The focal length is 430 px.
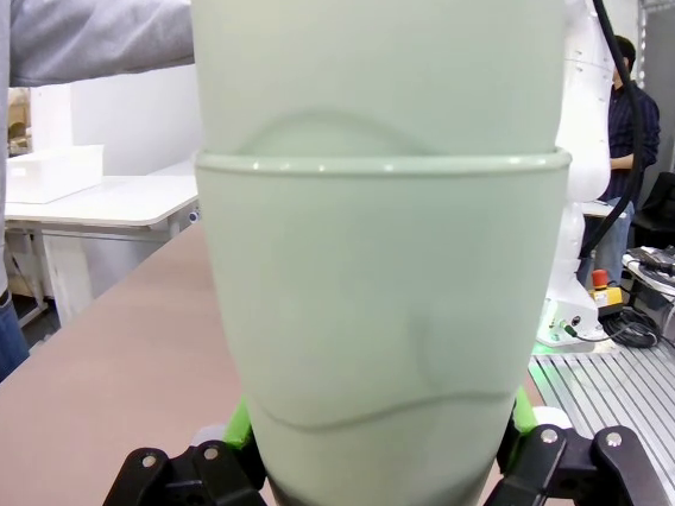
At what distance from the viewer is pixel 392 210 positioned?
2.39 inches

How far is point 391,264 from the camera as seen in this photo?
0.064 m

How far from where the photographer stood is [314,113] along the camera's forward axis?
2.33 inches

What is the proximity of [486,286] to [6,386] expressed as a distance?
0.513 meters

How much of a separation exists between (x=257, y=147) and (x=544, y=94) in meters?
0.047

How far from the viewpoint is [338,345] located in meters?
0.071

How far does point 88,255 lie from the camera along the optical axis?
72.50 inches

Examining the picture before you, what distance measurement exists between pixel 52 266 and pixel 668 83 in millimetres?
4586

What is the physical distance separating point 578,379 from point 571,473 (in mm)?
720

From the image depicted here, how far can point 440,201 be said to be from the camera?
60 millimetres

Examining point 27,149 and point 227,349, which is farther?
point 27,149

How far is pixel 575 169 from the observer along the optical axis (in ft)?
2.064

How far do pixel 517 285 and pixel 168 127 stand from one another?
2862 millimetres

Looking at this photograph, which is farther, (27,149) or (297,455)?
(27,149)

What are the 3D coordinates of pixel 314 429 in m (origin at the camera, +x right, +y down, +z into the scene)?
(-0.005, 0.035, 0.082)

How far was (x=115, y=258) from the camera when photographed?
6.722 feet

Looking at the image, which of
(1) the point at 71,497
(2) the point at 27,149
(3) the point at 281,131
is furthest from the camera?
(2) the point at 27,149

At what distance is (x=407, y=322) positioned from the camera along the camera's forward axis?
69 mm

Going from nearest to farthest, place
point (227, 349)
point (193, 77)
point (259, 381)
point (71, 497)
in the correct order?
point (259, 381), point (71, 497), point (227, 349), point (193, 77)

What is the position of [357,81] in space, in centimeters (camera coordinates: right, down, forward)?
(0.3, -2.4, 5.6)

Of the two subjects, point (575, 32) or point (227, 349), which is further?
point (575, 32)

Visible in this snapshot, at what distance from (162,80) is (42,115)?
94.7 centimetres

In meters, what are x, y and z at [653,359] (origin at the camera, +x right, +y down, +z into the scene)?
(0.653, 0.221, 0.707)
